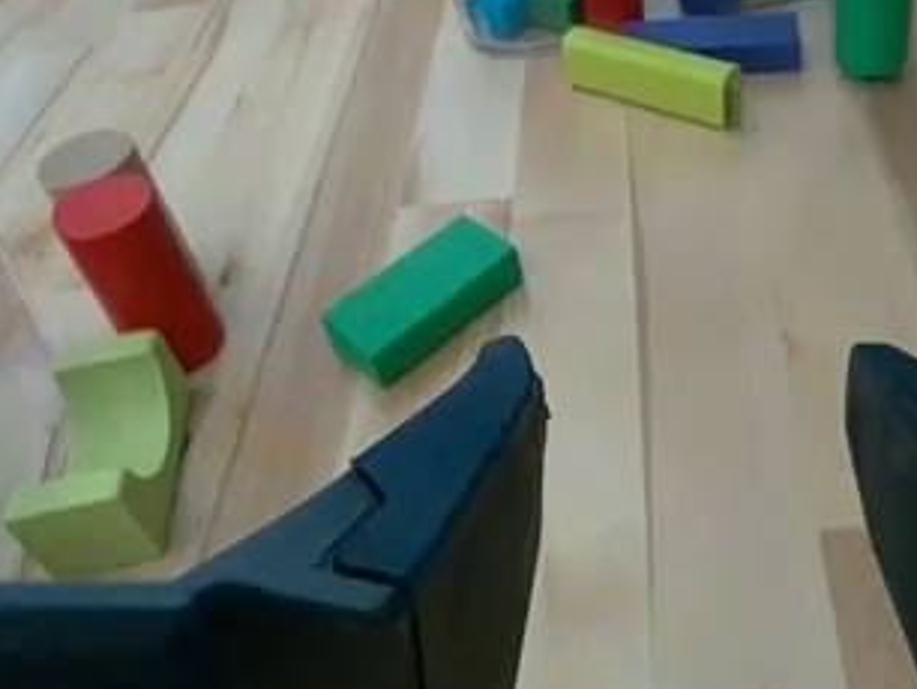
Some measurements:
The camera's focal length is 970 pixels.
**Question:** Is the red cylinder at [112, 226]'s pixel column index in the image higher than the green block at [454, 277]'s?
[a] no [b] yes
**Answer:** [a]

**Question:** If the red cylinder at [112, 226] started tipping sideways toward the green block at [454, 277], which side of the red cylinder at [112, 226], right or left as the camera sees it, would need a brace?
[a] right [b] left
**Answer:** [a]

